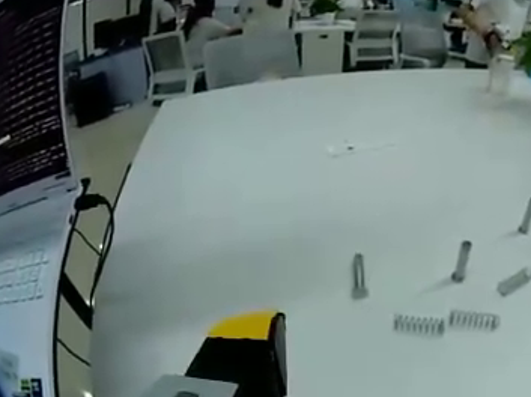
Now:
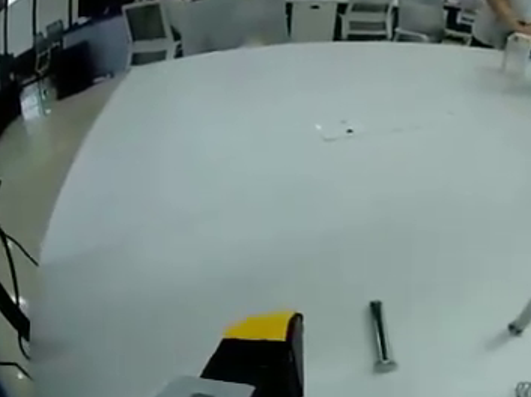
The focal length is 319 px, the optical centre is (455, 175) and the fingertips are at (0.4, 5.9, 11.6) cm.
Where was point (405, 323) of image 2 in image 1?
[383, 281]
